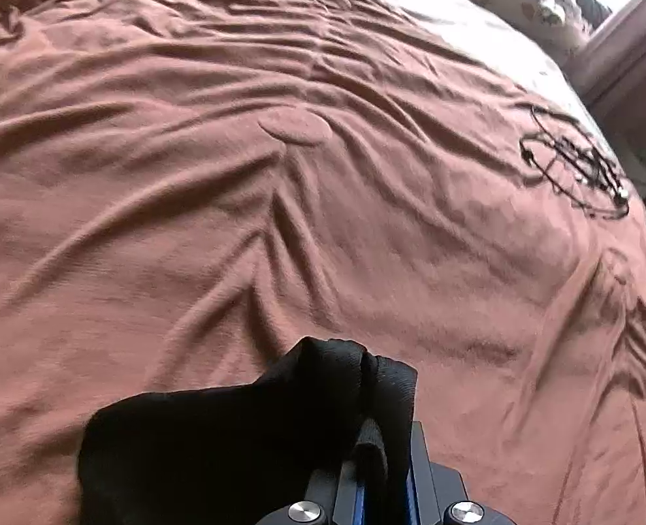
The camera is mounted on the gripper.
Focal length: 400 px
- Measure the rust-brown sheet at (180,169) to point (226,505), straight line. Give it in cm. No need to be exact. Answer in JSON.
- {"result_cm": 19}
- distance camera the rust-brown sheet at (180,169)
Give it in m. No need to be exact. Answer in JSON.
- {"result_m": 0.24}
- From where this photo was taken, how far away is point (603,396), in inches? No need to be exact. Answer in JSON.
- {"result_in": 11}
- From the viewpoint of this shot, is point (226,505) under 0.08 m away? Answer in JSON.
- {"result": false}
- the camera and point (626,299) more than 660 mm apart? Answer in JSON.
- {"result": false}
